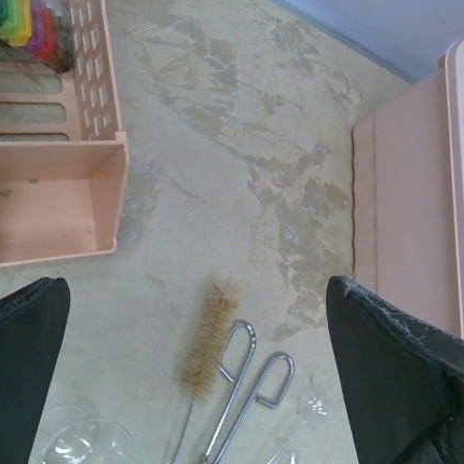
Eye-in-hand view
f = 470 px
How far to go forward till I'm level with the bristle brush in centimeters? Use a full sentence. Along the tool axis, the bristle brush sits beyond the tool tip by 12.6 centimetres.
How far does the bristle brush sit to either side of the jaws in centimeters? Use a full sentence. Relative to the jaws, the side-to-side position of the bristle brush is 0.9 centimetres to the right.
